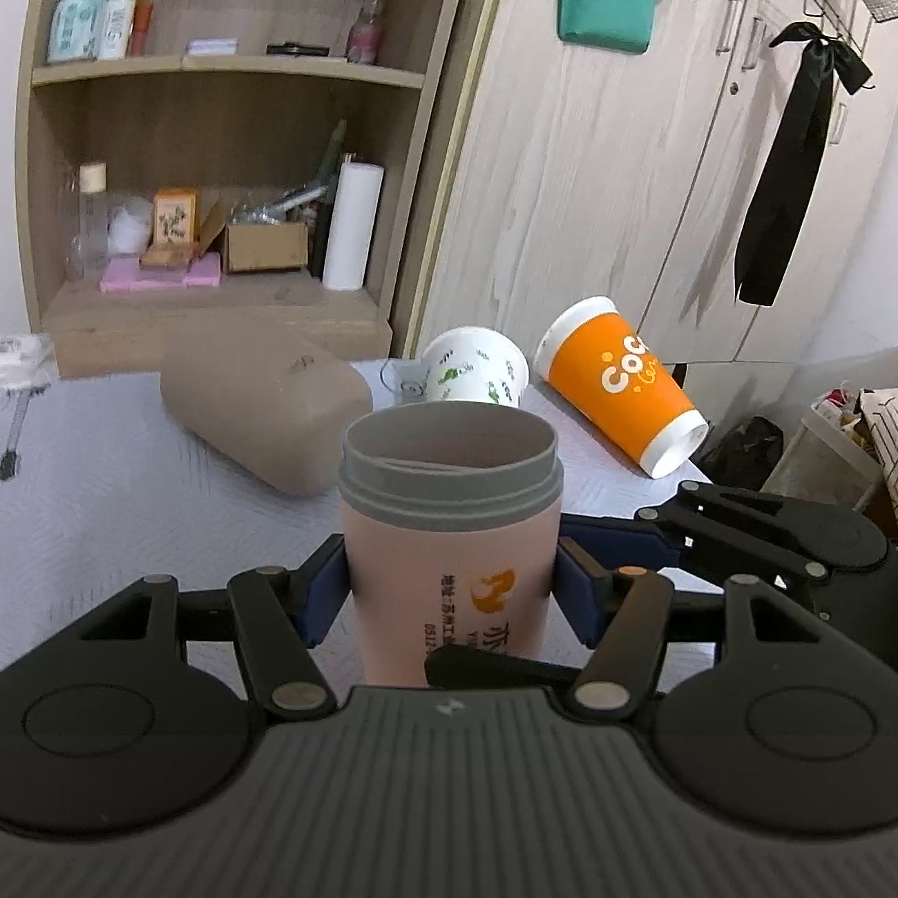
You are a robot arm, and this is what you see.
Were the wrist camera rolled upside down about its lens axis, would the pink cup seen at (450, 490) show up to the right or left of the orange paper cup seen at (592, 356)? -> Right
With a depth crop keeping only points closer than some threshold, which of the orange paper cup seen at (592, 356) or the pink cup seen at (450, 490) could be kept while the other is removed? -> The pink cup
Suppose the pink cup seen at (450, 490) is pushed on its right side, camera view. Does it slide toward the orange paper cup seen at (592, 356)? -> No
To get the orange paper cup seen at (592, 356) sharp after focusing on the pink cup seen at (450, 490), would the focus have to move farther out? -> Yes
